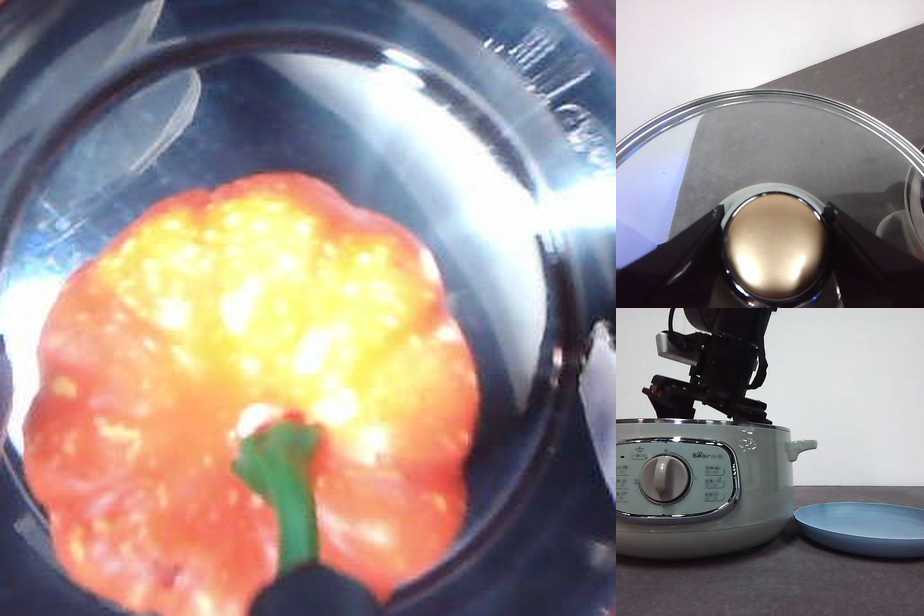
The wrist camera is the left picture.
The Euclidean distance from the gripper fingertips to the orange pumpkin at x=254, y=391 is 2.3cm.
